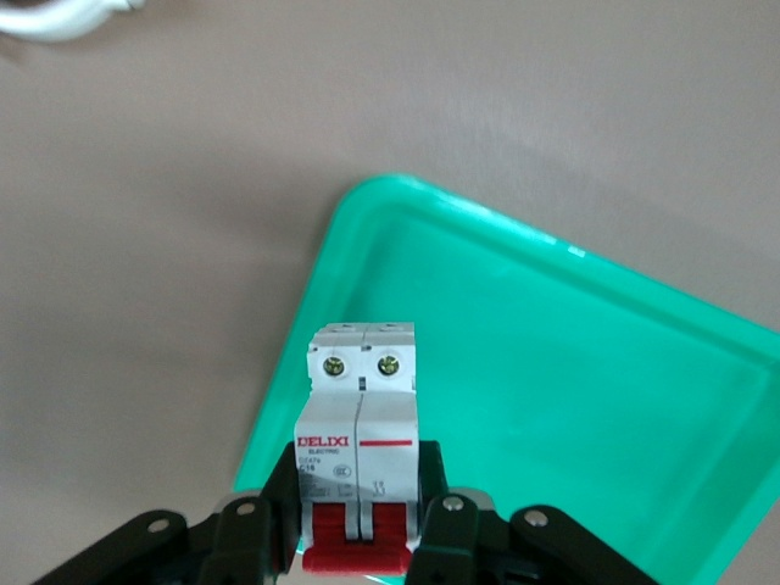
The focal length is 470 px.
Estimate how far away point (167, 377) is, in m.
0.32
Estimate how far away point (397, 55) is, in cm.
26.8
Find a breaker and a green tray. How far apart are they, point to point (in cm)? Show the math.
Breaker: pixel (356, 429), depth ~ 13.7 cm
Green tray: pixel (589, 390), depth ~ 31.7 cm
Gap in the image plane ~ 14.5 cm
Depth gap = 31.7 - 13.7 = 18.0 cm
Total distance = sqrt(gap in the image plane**2 + depth gap**2) = sqrt(14.5**2 + 18.0**2) = 23.1 cm
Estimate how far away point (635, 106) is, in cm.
27.3
